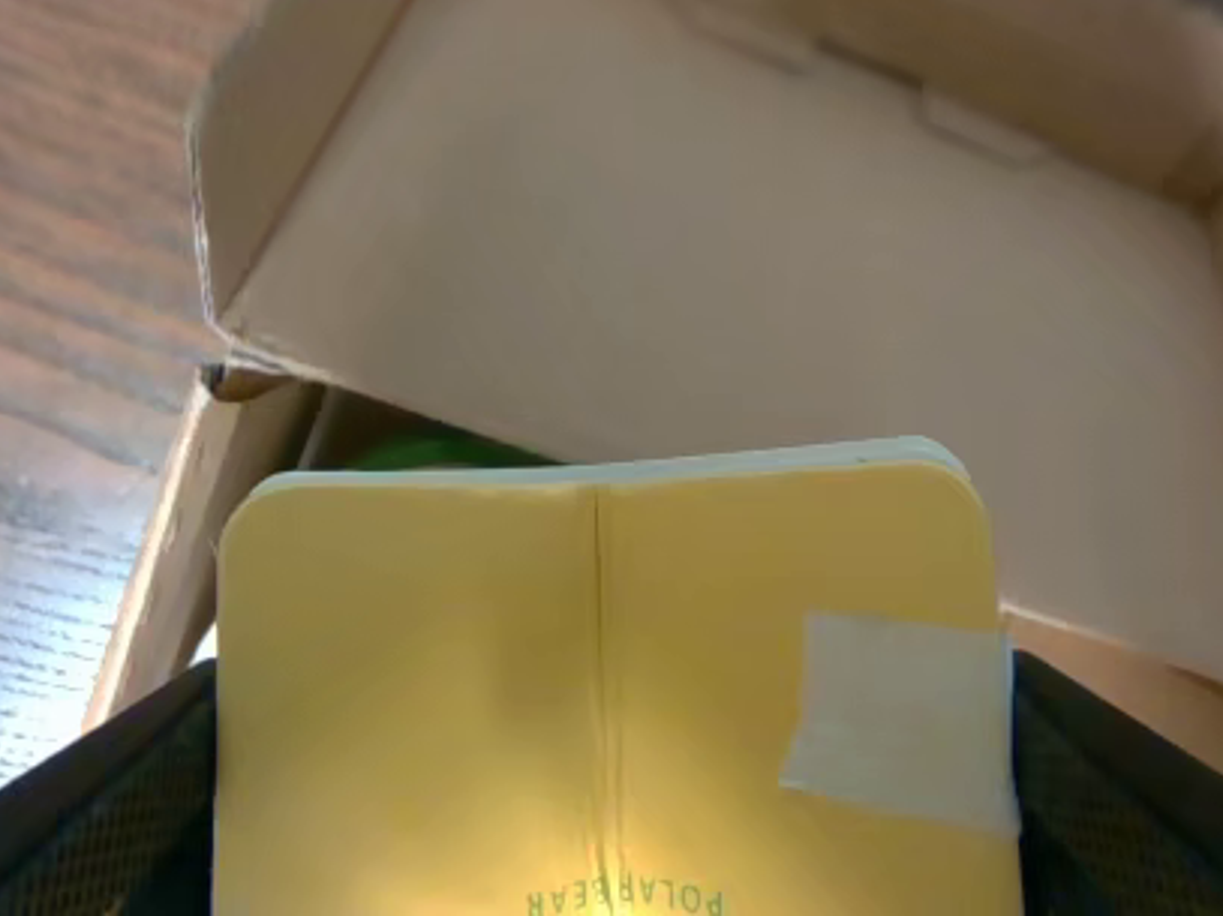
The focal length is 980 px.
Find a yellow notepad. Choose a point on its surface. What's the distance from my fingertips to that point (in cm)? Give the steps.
Where the fingertips would meet: at (623, 729), depth: about 9.5 cm
Yellow notepad: at (617, 686), depth: about 7.9 cm
Ahead = object depth - fingertip depth = 7.9 - 9.5 = -1.6 cm
Right of the fingertips: about 0.0 cm
Down from the fingertips: about -0.9 cm
Straight-line distance = sqrt(ahead^2 + right^2 + down^2) = sqrt((-1.6)^2 + 0.0^2 + (-0.9)^2) = 1.8 cm
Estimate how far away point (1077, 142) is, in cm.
23.3
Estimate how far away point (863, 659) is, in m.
0.08
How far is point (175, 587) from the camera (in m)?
0.13
